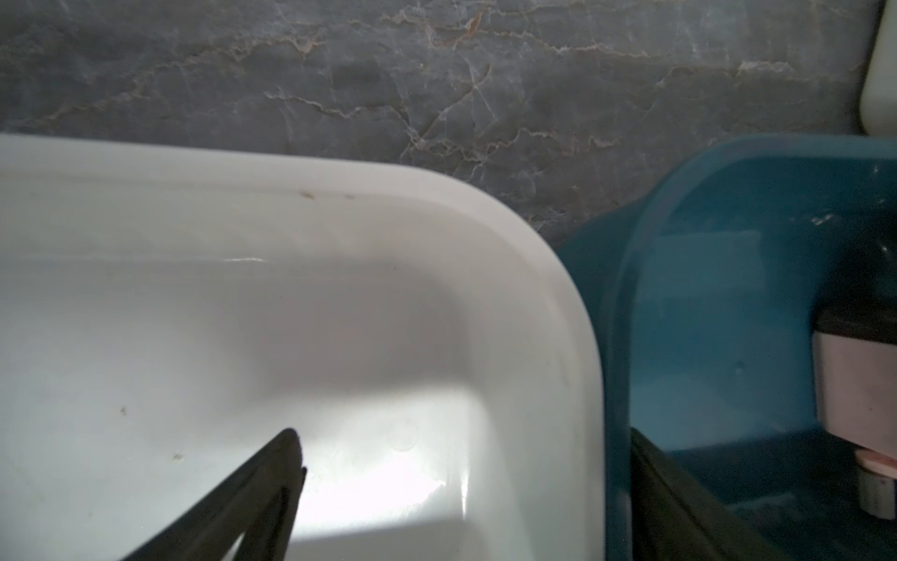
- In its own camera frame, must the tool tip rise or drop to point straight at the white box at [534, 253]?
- Up.
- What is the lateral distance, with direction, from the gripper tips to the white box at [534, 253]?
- 1.8 cm to the right.
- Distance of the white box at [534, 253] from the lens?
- 7.0 cm.
